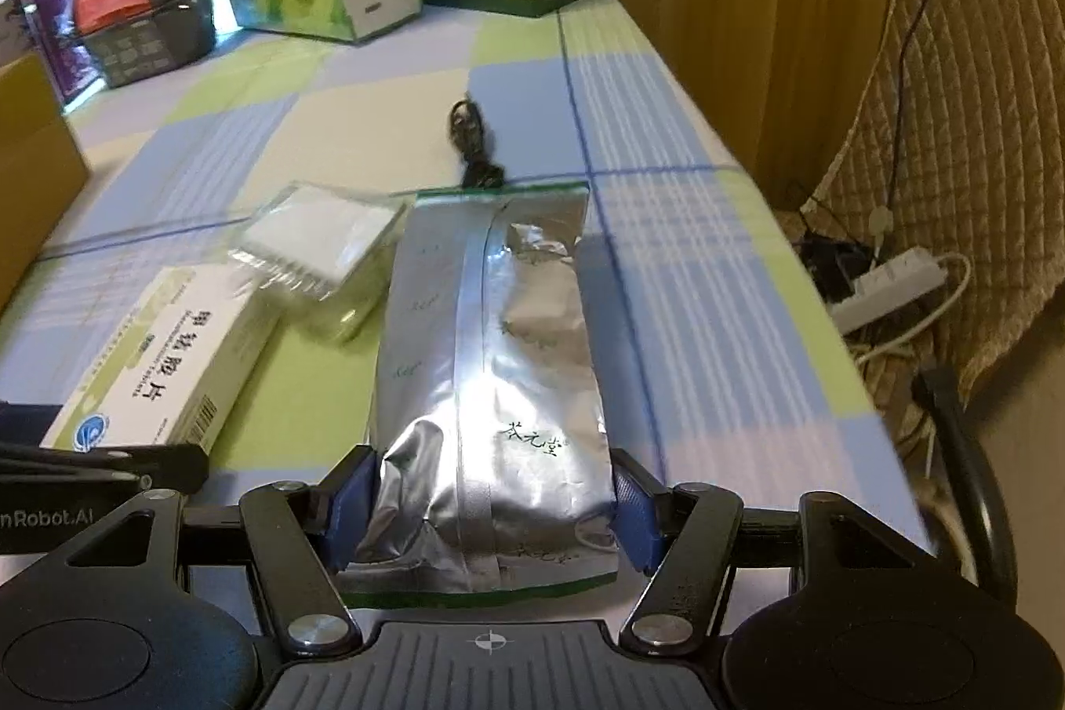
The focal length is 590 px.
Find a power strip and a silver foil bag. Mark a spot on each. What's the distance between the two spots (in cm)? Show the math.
Power strip: at (911, 274), depth ≈ 51.7 cm
Silver foil bag: at (488, 415), depth ≈ 13.5 cm
Gap in the image plane ≈ 46.5 cm
Depth gap = 51.7 - 13.5 = 38.2 cm
Straight-line distance = sqrt(gap in the image plane^2 + depth gap^2) = sqrt(46.5^2 + 38.2^2) = 60.2 cm
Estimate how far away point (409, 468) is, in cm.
12.8
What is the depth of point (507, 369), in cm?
14.4
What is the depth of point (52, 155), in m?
0.362
